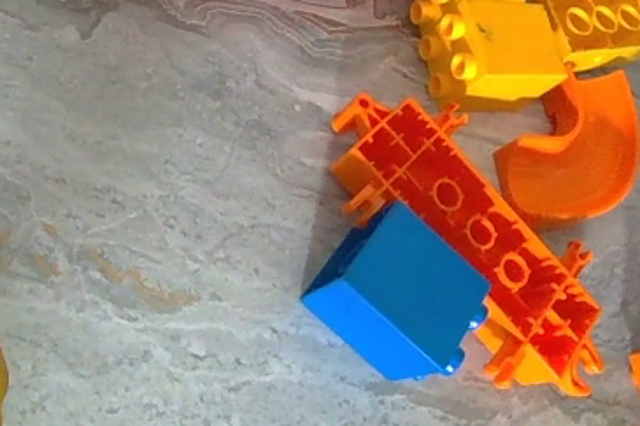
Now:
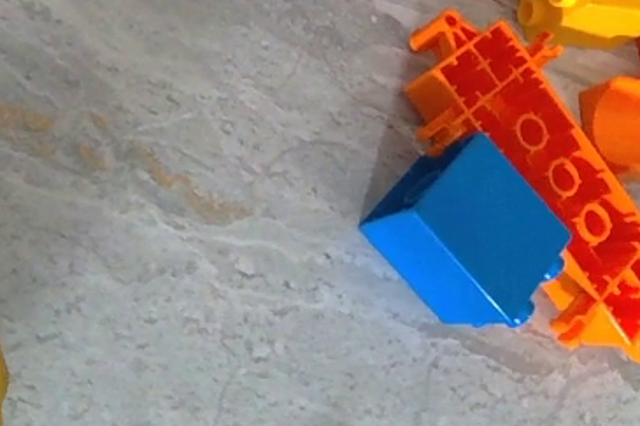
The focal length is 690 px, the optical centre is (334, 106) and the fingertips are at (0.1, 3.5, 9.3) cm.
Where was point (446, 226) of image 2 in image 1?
[374, 290]
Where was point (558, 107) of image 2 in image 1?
[469, 170]
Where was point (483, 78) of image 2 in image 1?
[397, 151]
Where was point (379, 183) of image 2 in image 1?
[316, 257]
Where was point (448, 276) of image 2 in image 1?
[381, 335]
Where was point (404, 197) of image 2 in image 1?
[338, 267]
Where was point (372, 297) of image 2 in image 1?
[319, 363]
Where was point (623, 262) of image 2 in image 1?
[544, 303]
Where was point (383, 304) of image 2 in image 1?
[330, 369]
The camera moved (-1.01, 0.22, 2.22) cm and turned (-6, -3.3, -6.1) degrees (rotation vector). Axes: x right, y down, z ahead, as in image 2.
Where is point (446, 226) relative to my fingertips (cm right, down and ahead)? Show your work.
Match in image 1: (374, 290)
Lens distortion: small
With the camera's turn undone = (374, 290) rotated by (6, 3.3, 6.1) degrees = (397, 220)
Disparity in x = 397 - 446 = -49 px
Pixels from centre = 397 - 334 = 63 px
Depth = (focal length * move right - pixels from centre * move ahead) / disparity = (690 * (-1.01) - 63 * 2.22) / (-49) = (-696.9 - 139.86) / (-49) = -836.76 / (-49) = 17.1 cm
Right of the camera = (x - centre x) * depth / focal length = (446 - 334) * 17.1 / 690 = 2.8 cm
Down from the camera = (y - centre y) * depth / focal length = (226 - 106) * 17.1 / 690 = 3.0 cm
From the fingertips = (right, down, depth) - fingertips = (2.8, 3.0, 17.1) - (0.1, 3.5, 9.3) = (2.7, -0.5, 7.8) cm
Between the fingers? no
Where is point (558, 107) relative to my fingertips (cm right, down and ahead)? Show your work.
Match in image 1: (469, 170)
Lens distortion: small
With the camera's turn undone = (469, 170) rotated by (6, 3.3, 6.1) degrees = (506, 114)
Disparity in x = 506 - 558 = -52 px
Pixels from centre = 506 - 334 = 172 px
Depth = (focal length * move right - pixels from centre * move ahead) / disparity = (690 * (-1.01) - 172 * 2.22) / (-52) = (-696.9 - 381.84) / (-52) = -1078.74 / (-52) = 20.7 cm
Right of the camera = (x - centre x) * depth / focal length = (558 - 334) * 20.7 / 690 = 6.7 cm
Down from the camera = (y - centre y) * depth / focal length = (107 - 106) * 20.7 / 690 = 0.0 cm
From the fingertips = (right, down, depth) - fingertips = (6.7, 0.0, 20.7) - (0.1, 3.5, 9.3) = (6.6, -3.5, 11.4) cm
Between the fingers? no
